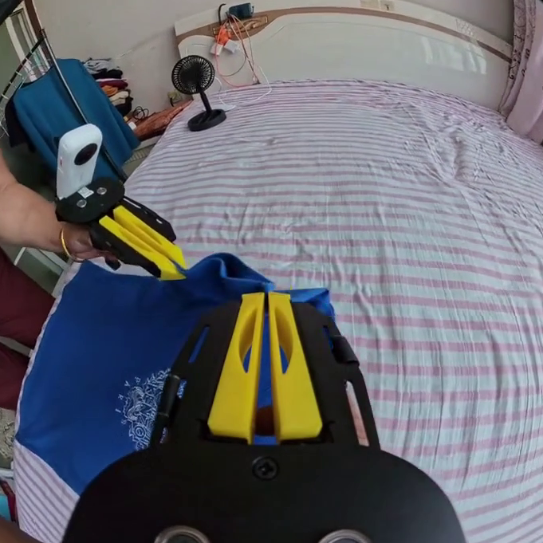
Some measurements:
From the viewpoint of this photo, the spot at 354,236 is 49.5 cm away.
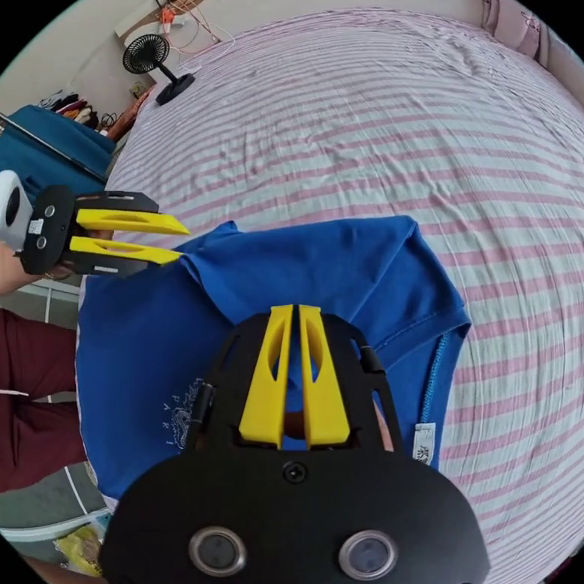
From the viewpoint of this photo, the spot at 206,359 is 26.0 cm away.
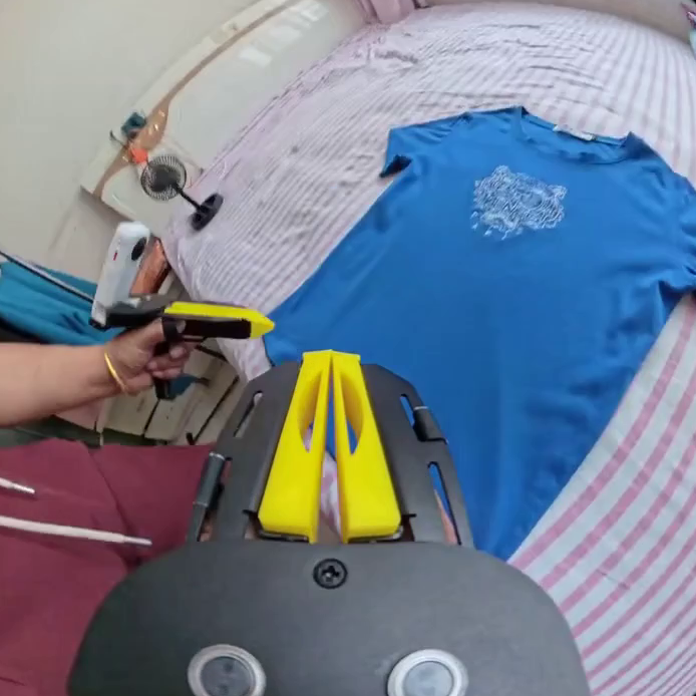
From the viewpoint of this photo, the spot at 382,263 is 50.9 cm away.
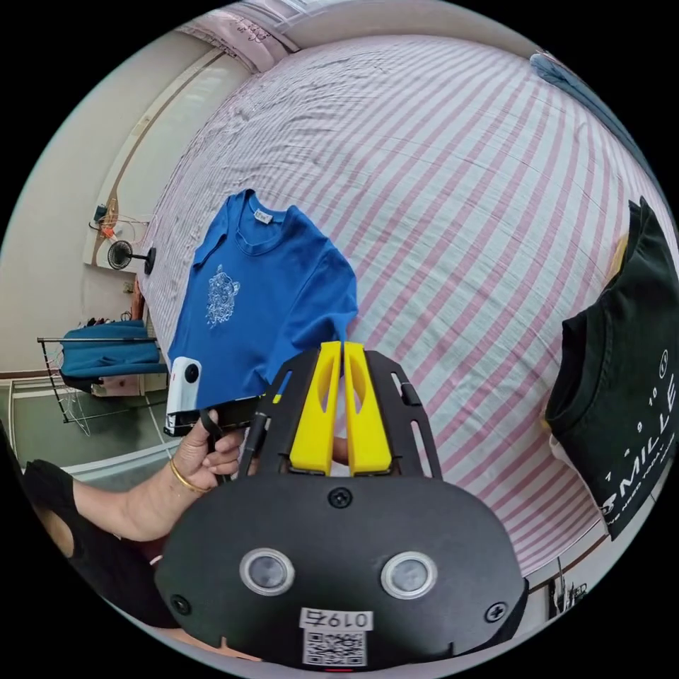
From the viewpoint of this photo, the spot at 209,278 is 54.6 cm away.
